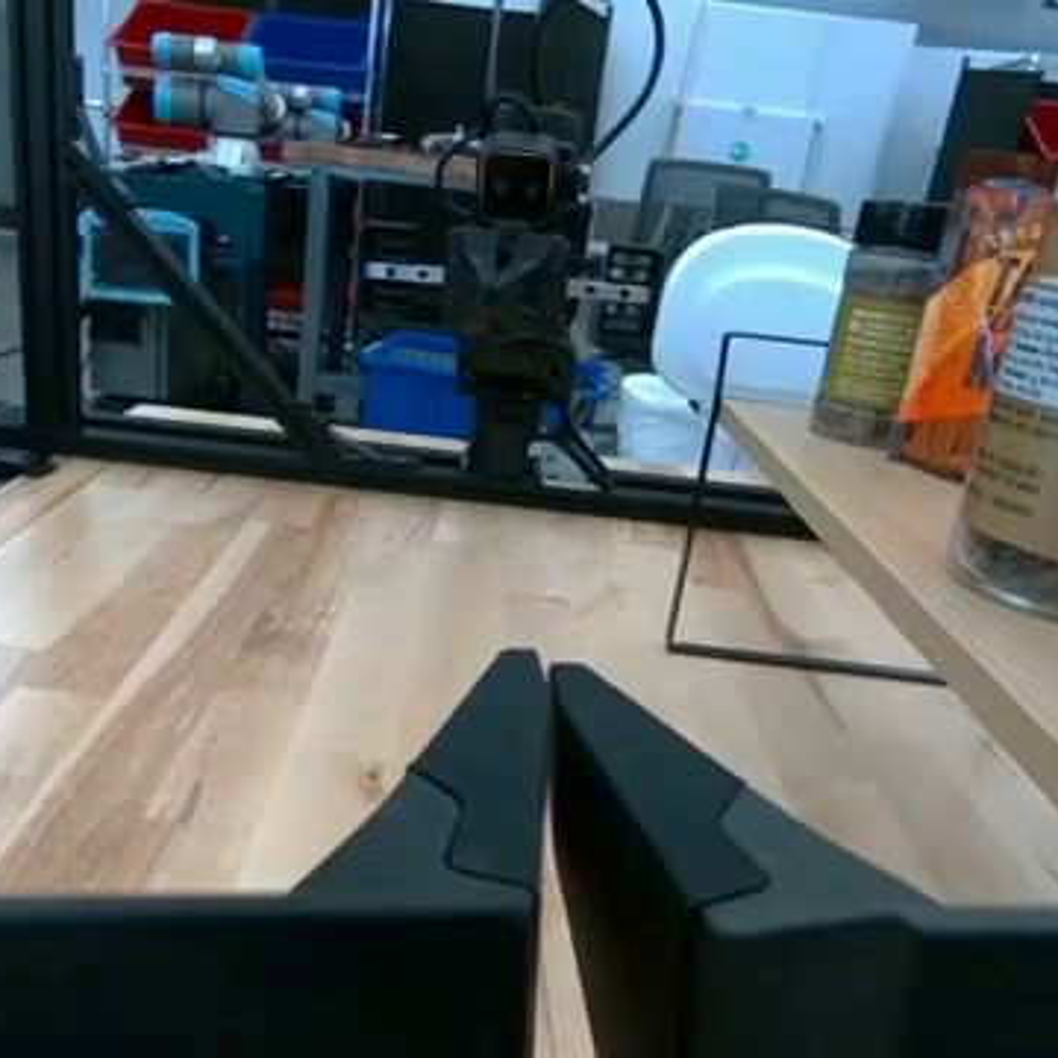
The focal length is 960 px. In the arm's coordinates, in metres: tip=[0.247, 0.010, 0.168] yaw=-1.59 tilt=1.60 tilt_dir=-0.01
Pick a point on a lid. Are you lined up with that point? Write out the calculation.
Lid: pixel (900, 224)
Going straight down, the gripper lands: below the image
Gap right in the image ~ 0.174 m
Gap up in the image ~ 0.333 m
Image right, in the arm's axes = (cos(yaw), sin(yaw)) = (cos(-1.59), sin(-1.59)) = (-0.019, -1.000)
Image up, in the arm's axes = (-sin(yaw), cos(yaw)) = (1.000, -0.019)
Move = gap right * image right + gap up * image up = 0.174 * (-0.019, -1.000) + 0.333 * (1.000, -0.019) = (0.330, -0.180) m
Goal = tip + move = (0.247, 0.010) + (0.330, -0.180) = (0.577, -0.170) m
Distance to move = sqrt(0.330**2 + (-0.180)**2) = 0.376 m
Lined up (within 0.02 m)? 0.376 >= 0.02, so no
